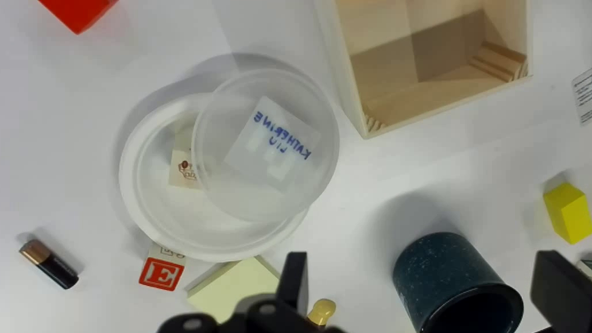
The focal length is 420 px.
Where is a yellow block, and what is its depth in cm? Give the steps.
Pixel: (569, 213)
Edge pixels: (559, 185), (579, 241)
Size in pixels = √((579 − 559)² + (241 − 185)²) = 59 px
Real size ≈ 6.8 cm
Distance = focal length × real size ÷ size in pixels = 420 × 6.8 ÷ 59 = 48.4 cm
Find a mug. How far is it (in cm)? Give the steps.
Pixel: (441, 269)
Edge pixels: (408, 314), (498, 276)
Size in pixels = √((498 − 408)² + (314 − 276)²) = 98 px
Real size ≈ 9.2 cm
Distance = focal length × real size ÷ size in pixels = 420 × 9.2 ÷ 98 = 39.4 cm
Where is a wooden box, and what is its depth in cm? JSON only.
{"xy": [438, 57], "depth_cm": 34.6}
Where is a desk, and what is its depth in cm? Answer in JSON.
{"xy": [478, 178], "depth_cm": 43.2}
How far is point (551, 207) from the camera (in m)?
0.464
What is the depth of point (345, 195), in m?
0.397
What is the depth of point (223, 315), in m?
0.417
